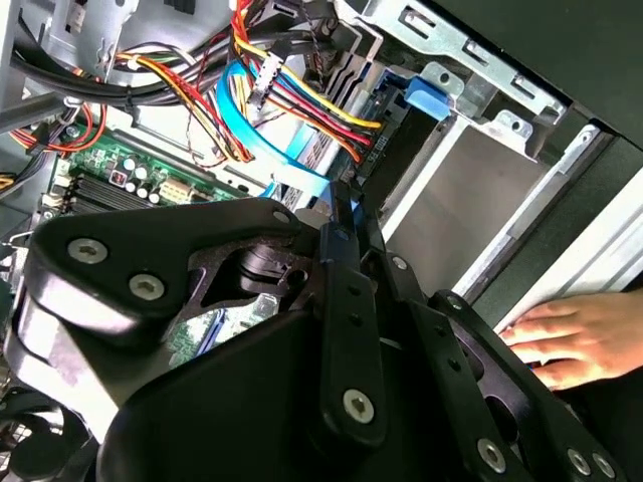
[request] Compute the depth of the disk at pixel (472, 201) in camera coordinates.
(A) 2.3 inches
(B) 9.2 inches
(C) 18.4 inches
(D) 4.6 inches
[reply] (B)
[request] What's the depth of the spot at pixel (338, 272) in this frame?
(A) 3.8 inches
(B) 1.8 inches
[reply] (A)
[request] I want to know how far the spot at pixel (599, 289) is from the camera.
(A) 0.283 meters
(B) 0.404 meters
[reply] (B)
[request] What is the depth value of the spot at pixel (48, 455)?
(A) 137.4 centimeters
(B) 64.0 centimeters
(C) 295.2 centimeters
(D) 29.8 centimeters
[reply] (D)
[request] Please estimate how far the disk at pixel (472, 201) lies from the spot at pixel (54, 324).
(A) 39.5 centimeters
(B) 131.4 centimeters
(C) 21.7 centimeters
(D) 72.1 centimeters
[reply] (C)
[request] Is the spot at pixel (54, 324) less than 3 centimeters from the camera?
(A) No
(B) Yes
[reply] (A)
